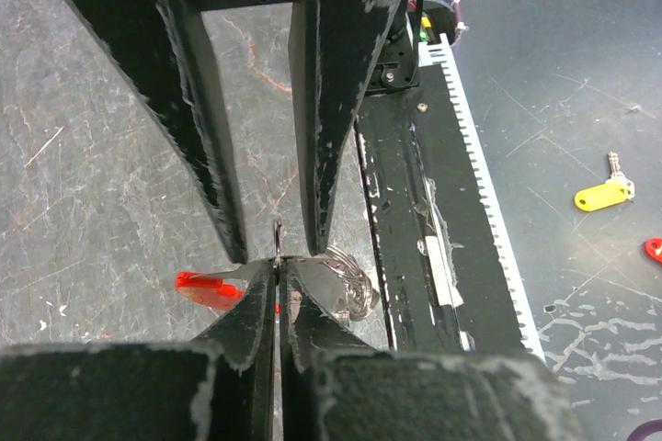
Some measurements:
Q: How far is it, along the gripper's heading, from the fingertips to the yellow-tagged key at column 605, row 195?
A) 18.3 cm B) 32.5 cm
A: A)
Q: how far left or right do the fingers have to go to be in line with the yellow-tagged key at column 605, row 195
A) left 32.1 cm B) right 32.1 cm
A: B)
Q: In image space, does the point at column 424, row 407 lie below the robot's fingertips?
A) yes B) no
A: A)
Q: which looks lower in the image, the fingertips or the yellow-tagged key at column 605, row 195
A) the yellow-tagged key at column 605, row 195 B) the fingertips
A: B)
